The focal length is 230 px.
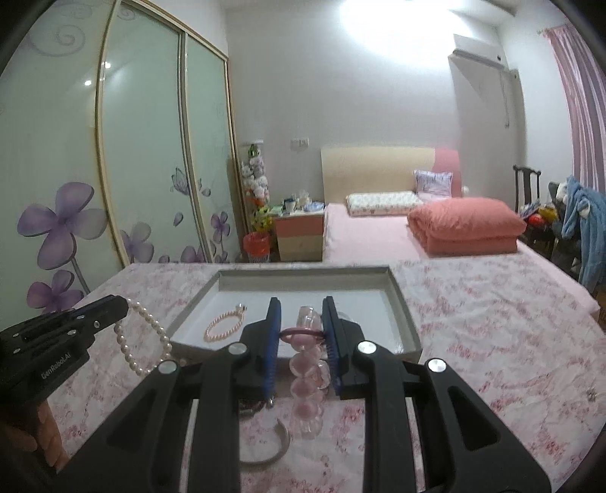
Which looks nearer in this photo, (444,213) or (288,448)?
(288,448)

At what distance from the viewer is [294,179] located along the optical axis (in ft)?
7.599

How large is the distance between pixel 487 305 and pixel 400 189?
207.3 centimetres

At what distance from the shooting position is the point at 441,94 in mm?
1757

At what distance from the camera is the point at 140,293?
0.439m

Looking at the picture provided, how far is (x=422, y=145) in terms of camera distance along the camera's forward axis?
2.008 m

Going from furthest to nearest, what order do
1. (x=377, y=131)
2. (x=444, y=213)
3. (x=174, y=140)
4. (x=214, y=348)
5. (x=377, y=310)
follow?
(x=377, y=131)
(x=174, y=140)
(x=444, y=213)
(x=377, y=310)
(x=214, y=348)

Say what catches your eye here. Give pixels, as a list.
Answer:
- silver cuff (273,448)
- small pearl bracelet (224,327)
- pink bracelet (306,379)

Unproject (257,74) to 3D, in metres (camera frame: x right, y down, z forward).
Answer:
(-0.469, -1.825, 1.930)

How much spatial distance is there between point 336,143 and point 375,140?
15.99 inches

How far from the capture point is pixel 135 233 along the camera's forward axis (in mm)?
1012

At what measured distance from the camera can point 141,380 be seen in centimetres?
21.9

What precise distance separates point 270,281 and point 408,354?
11.10 inches

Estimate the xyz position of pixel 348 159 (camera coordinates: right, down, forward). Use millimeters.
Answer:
(451, -853, 2126)

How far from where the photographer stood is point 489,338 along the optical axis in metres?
0.228

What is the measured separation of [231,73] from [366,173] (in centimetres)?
184.0

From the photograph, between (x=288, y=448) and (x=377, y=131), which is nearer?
(x=288, y=448)

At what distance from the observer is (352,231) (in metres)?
1.577
